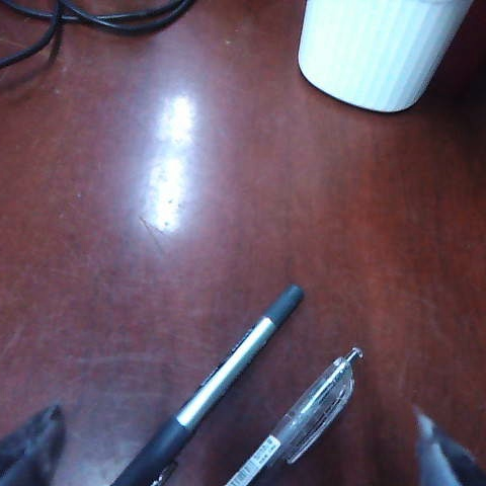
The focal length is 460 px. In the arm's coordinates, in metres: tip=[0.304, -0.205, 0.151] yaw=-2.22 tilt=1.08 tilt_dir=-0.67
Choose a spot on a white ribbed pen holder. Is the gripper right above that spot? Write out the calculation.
White ribbed pen holder: at (383, 50)
Going straight down, the gripper lands at: (245, 482)
Error right in the picture ≈ 0.062 m
Error up in the picture ≈ 0.210 m
Picture right, in the arm's axes = (cos(yaw), sin(yaw)) = (cos(-2.22), sin(-2.22)) = (-0.605, -0.797)
Picture up, in the arm's axes = (-sin(yaw), cos(yaw)) = (0.797, -0.605)
Move = error right × picture right + error up × picture up = 0.062 × (-0.605, -0.797) + 0.210 × (0.797, -0.605) = (0.130, -0.176) m
Target = tip + move = (0.304, -0.205) + (0.130, -0.176) = (0.434, -0.381) m
Length of the move = √(0.130² + (-0.176)²) = 0.219 m
Lined up (within 0.02 m)? 0.219 ≥ 0.02, so no
